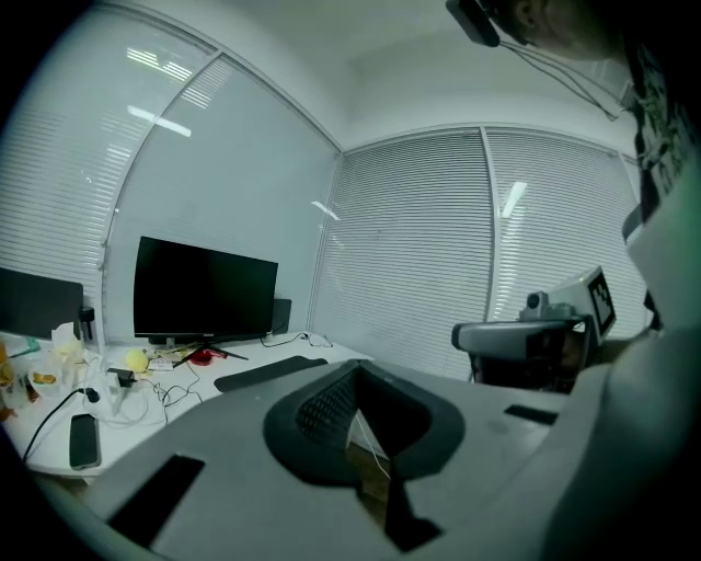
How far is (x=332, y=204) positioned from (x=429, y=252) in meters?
0.880

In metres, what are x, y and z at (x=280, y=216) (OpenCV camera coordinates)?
(-0.464, -0.413, 0.979)

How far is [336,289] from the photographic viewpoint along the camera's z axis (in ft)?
3.959

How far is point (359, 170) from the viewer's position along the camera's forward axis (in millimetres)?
1216

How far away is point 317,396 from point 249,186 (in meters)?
1.071

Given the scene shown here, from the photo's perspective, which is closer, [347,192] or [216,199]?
[216,199]

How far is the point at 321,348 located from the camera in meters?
0.987

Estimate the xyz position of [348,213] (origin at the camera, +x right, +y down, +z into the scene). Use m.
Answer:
(-0.032, -0.519, 1.223)

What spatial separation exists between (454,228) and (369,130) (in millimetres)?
1207

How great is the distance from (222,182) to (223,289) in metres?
0.554

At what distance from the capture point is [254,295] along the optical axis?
0.735 m

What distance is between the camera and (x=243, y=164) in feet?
2.321

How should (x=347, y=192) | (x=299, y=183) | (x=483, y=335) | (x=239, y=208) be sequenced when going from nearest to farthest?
1. (x=483, y=335)
2. (x=239, y=208)
3. (x=299, y=183)
4. (x=347, y=192)

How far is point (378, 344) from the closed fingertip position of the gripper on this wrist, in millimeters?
974

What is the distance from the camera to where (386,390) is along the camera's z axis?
7.8 cm

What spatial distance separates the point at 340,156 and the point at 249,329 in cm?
156.1

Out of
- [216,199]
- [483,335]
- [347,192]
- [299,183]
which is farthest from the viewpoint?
[347,192]

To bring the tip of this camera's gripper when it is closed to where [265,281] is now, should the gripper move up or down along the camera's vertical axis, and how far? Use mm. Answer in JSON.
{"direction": "up", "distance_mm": 50}

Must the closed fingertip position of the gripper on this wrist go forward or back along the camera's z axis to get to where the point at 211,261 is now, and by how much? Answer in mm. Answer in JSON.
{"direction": "forward", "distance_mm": 452}

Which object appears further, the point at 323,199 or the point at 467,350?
the point at 323,199

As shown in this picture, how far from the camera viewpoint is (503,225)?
697 millimetres

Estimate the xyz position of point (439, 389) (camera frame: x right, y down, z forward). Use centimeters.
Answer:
(3.8, 4.8, 6.0)

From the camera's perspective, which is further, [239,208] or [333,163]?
[333,163]

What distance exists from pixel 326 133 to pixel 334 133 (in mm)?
122

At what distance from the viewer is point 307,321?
4.236 ft

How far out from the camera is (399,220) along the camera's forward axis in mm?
1014

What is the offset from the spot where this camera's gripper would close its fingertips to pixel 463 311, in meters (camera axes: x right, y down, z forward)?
(0.582, 0.114, 0.670)
